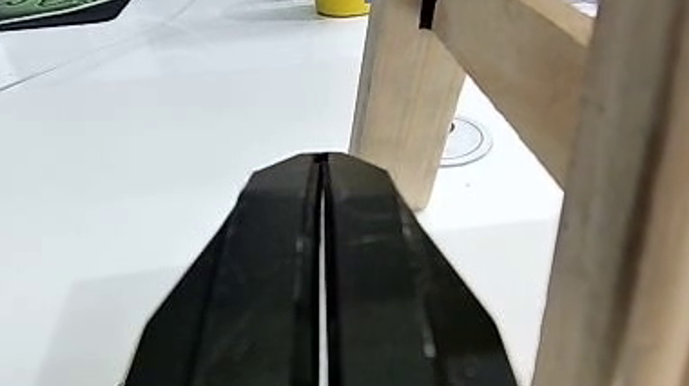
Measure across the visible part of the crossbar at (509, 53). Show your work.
True size ≈ 2.6 cm
Edge pixels: (476, 83), (569, 0)
Size in the image = √((569 − 476)² + (83 − 0)²) = 125 px
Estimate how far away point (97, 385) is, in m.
0.175
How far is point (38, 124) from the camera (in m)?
0.355
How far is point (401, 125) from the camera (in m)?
0.190
